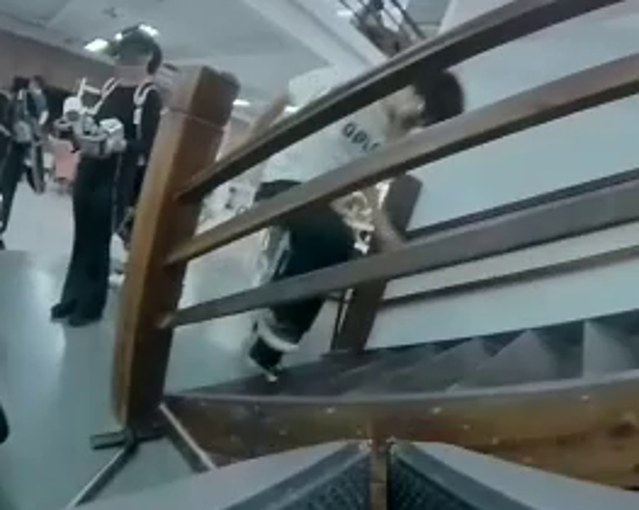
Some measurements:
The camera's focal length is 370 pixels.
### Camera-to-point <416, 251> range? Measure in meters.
0.61

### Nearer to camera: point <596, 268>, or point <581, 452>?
point <581, 452>

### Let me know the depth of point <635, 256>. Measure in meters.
1.35

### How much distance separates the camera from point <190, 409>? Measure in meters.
1.25

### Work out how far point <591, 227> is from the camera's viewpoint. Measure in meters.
0.43

